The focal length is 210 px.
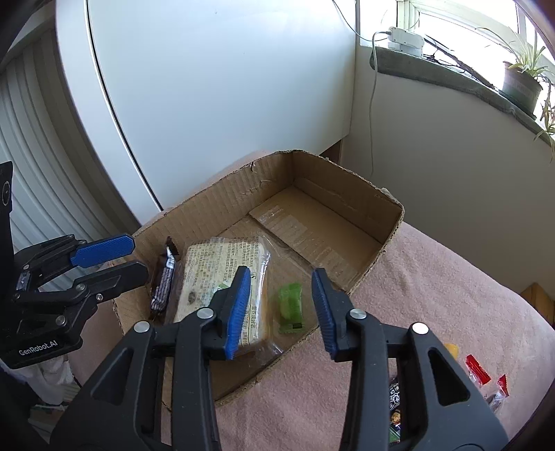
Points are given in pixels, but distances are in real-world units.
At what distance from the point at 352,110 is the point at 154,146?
0.59m

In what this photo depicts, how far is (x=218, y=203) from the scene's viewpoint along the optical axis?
237mm

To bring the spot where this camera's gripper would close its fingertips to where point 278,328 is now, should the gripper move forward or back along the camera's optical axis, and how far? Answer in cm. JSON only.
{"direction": "forward", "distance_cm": 4.4}

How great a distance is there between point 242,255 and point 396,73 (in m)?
0.60

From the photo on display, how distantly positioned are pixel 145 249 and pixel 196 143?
17.6 cm

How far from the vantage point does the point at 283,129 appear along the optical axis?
1.389 ft

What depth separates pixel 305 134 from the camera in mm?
488

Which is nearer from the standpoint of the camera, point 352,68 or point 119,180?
point 119,180

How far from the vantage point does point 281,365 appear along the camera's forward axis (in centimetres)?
15.4

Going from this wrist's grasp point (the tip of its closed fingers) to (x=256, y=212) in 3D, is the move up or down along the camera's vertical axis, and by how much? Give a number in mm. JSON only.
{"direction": "up", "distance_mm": 44}

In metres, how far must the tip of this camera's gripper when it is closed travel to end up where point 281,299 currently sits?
0.07

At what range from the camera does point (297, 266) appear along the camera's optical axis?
215 mm

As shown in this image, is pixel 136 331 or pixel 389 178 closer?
pixel 136 331

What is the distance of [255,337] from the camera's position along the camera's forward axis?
13.6cm

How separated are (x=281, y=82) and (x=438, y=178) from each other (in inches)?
20.21

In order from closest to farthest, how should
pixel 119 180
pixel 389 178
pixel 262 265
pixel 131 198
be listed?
pixel 262 265 → pixel 119 180 → pixel 131 198 → pixel 389 178

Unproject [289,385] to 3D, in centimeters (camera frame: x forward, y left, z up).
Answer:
(14.1, -0.9, -14.2)

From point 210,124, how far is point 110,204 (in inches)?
10.14

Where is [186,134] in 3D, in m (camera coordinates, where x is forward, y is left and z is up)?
(0.269, 0.133, 0.121)

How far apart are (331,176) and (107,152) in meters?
0.27

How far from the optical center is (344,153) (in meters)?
0.72

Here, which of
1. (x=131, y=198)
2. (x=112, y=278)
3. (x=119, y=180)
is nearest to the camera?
(x=112, y=278)

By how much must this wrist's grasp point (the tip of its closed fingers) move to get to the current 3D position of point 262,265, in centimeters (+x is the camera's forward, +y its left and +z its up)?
(4.5, 1.5, -0.2)

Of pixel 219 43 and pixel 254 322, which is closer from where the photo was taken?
pixel 254 322

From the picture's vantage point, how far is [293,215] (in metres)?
0.26

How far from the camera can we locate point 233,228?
25.8 cm

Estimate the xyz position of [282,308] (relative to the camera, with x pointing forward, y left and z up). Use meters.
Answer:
(0.182, -0.003, -0.081)
